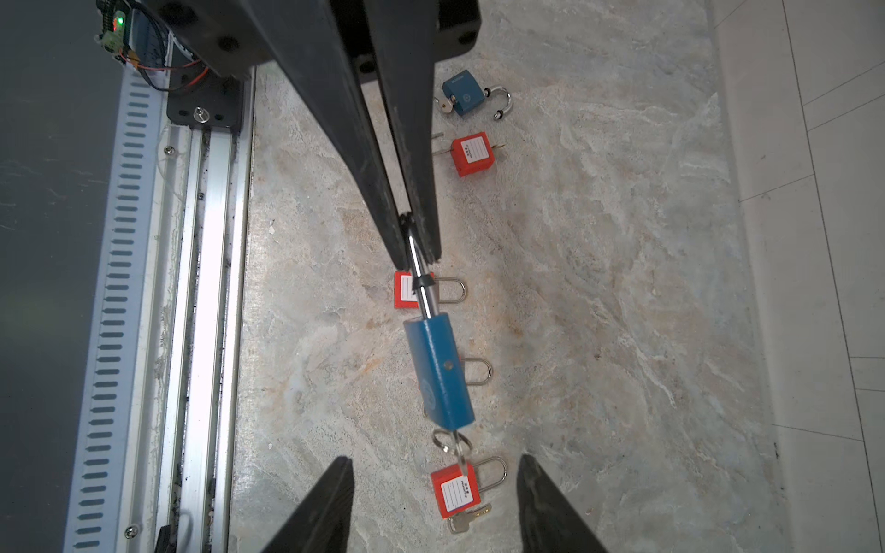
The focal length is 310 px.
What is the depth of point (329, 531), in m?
0.071
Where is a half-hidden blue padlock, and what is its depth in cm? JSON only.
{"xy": [462, 91], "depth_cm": 40.6}
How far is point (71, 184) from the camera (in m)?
0.317
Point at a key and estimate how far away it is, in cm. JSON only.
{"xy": [459, 523], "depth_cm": 35.2}
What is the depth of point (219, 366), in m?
0.329
